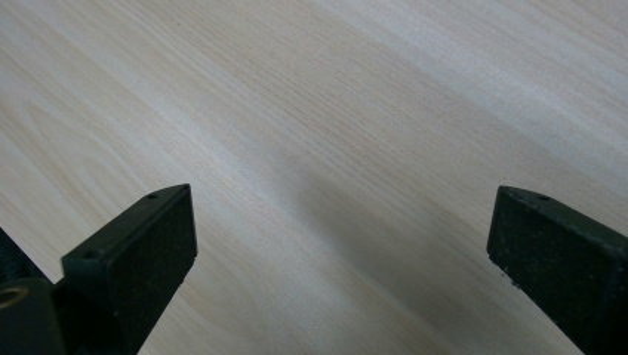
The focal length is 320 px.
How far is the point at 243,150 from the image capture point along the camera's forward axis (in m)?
0.14

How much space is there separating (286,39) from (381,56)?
0.137 ft

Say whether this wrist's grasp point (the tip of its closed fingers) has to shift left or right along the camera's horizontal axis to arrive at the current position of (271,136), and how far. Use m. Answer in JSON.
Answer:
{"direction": "left", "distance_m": 0.027}

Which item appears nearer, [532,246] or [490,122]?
[532,246]

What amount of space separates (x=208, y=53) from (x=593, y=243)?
0.15m

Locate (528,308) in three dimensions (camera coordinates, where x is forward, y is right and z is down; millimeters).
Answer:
(115, 77, 47)

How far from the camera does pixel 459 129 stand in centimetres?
12.1

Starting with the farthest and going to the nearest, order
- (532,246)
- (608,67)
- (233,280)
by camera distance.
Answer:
(233,280) > (608,67) > (532,246)

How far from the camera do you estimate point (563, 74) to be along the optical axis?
0.11m

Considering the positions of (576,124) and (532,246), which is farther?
(576,124)

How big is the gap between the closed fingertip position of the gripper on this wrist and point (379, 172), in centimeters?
2.5

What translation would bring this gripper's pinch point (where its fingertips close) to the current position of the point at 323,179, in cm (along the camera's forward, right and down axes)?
(2.2, -0.5, -0.5)

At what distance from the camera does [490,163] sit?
0.387 ft

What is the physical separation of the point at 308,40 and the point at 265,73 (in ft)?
0.08

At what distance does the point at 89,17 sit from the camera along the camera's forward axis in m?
0.17

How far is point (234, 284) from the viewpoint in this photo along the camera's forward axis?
14.5cm

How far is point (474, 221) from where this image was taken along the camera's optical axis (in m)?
0.12

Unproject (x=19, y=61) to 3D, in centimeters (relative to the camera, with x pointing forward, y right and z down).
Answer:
(18.0, -16.5, -6.5)

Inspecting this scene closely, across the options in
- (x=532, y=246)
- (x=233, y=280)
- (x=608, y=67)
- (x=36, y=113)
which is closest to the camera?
(x=532, y=246)

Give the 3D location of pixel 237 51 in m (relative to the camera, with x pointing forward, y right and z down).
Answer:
(0.145, -0.034, -0.057)

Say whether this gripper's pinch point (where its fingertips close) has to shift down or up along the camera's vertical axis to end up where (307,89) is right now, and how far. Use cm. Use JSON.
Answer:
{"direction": "up", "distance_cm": 4.4}

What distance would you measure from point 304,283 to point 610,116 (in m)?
0.13

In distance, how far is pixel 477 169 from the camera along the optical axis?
119 mm

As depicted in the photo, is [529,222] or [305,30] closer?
[529,222]

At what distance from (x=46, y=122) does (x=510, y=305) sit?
9.36 inches

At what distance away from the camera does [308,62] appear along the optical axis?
0.446 feet

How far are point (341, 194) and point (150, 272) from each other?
0.262 ft
